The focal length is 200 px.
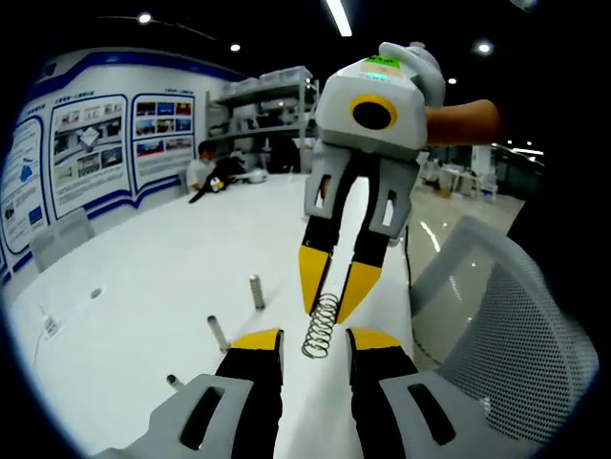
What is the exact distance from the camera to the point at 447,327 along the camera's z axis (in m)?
0.218

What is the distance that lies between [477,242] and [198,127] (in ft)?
9.820

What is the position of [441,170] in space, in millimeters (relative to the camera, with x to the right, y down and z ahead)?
(3443, -1681, 4380)

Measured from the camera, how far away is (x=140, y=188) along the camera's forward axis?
1.559 meters

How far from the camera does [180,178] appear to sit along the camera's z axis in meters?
2.094

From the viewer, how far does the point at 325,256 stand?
0.435ft

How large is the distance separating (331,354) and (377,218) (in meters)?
0.176

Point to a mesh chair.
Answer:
(516,326)

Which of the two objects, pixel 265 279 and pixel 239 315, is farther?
pixel 265 279

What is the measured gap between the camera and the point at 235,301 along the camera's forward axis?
297 millimetres

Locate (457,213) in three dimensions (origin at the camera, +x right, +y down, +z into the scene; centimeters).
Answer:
(284.5, -39.8, 318.4)

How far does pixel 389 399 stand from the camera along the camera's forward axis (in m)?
0.046

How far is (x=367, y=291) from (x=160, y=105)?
2.686m

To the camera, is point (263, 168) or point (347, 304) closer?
point (347, 304)

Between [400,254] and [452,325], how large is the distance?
0.235 meters

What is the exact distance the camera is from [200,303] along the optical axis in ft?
0.930

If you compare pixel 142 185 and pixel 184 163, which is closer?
pixel 142 185

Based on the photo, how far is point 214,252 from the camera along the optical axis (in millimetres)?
439
